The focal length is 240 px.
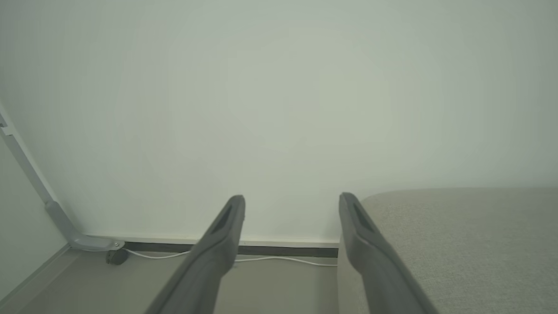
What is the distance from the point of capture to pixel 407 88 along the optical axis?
1.700 feet

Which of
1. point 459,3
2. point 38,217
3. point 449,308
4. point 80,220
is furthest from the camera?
point 80,220

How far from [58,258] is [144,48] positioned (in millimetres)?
817

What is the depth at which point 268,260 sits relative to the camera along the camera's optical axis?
2.562 ft

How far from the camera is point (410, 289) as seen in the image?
0.195 feet

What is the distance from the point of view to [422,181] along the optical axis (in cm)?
61.0

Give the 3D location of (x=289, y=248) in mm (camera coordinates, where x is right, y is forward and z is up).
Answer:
(35, 774, -313)

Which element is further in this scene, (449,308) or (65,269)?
(65,269)

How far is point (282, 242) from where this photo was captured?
2.529 feet

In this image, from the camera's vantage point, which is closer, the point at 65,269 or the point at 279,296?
the point at 279,296

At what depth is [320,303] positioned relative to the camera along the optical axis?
620mm

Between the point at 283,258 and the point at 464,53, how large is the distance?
734 millimetres

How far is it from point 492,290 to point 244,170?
56.6cm

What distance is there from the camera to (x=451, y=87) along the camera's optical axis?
503 millimetres

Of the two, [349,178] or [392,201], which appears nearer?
[392,201]

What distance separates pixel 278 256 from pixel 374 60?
64.9 centimetres

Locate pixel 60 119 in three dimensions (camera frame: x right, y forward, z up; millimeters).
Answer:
(-625, 679, 107)

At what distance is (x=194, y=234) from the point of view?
817 mm

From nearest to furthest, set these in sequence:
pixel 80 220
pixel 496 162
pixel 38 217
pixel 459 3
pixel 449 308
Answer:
pixel 449 308 → pixel 459 3 → pixel 496 162 → pixel 38 217 → pixel 80 220

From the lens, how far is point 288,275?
2.355 feet

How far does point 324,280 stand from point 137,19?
0.83 m

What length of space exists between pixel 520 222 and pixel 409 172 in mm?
299

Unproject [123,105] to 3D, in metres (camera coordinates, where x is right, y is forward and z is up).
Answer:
(-0.409, 0.634, 0.135)
